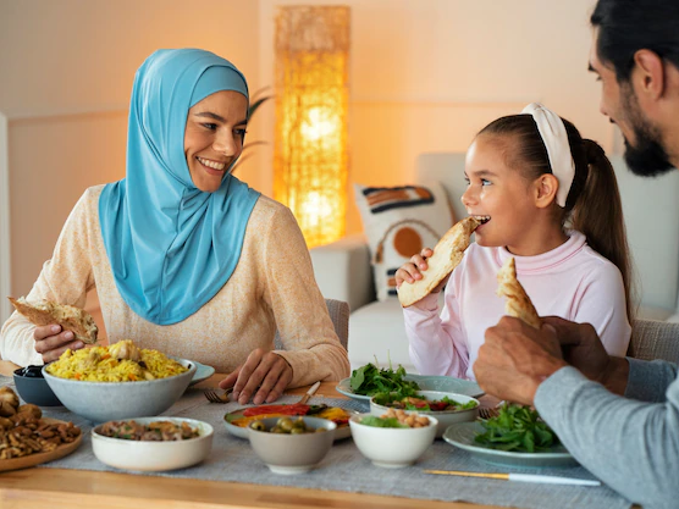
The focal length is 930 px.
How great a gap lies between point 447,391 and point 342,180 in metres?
3.72

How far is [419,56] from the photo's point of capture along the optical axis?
566cm

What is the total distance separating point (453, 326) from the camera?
2.25 meters

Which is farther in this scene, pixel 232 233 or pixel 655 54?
pixel 232 233

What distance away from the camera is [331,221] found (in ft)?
17.7

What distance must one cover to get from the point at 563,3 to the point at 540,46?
275mm

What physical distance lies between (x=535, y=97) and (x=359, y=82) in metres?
1.09

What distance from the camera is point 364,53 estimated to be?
5.75 m

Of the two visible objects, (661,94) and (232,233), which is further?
(232,233)

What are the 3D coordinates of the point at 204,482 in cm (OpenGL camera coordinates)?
(-18, -30, -124)

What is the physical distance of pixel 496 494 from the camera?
1188 millimetres

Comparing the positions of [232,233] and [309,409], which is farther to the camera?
[232,233]

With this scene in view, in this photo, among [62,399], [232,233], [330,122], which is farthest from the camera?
[330,122]

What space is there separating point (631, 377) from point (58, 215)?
3.22 metres

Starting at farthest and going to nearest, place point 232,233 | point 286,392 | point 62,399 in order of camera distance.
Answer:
point 232,233
point 286,392
point 62,399

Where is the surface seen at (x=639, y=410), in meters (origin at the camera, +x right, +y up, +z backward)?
(0.38, -0.20, -1.17)

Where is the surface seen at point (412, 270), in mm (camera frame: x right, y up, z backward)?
(152, -33, -1944)

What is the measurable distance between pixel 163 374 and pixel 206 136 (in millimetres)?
791

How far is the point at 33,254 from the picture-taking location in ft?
13.4

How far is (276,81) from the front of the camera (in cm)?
534

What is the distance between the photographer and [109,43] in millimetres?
4523

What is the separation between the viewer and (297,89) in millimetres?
5265

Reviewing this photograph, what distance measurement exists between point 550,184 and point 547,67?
3.57 m
